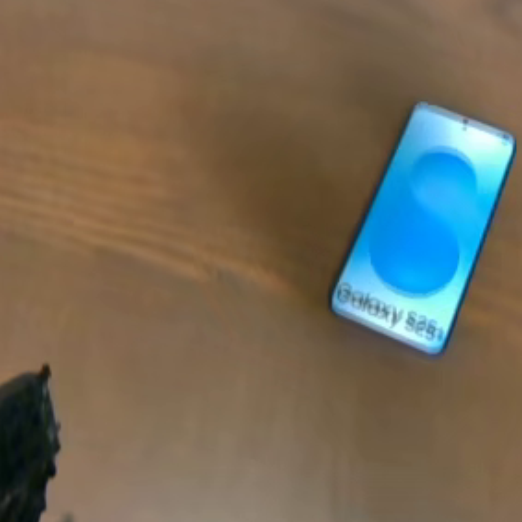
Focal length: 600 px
How wide does the phone measure in millimetres? No need to be exact. Just the number.
Answer: 74
